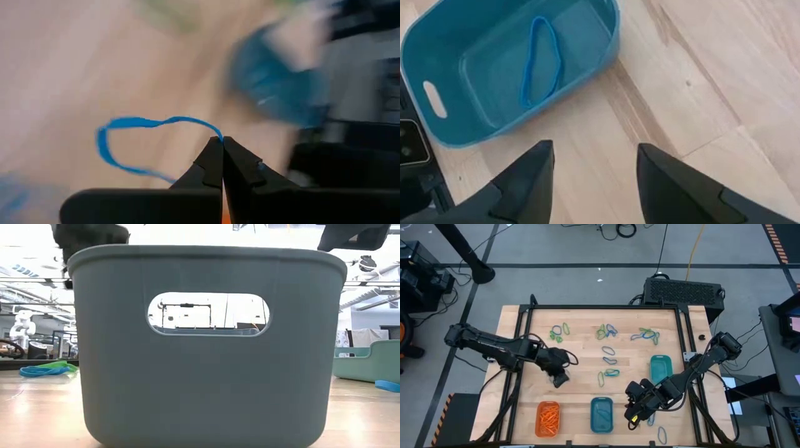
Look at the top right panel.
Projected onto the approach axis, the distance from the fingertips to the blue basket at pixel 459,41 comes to 18.1 cm.
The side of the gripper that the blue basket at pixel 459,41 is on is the left.
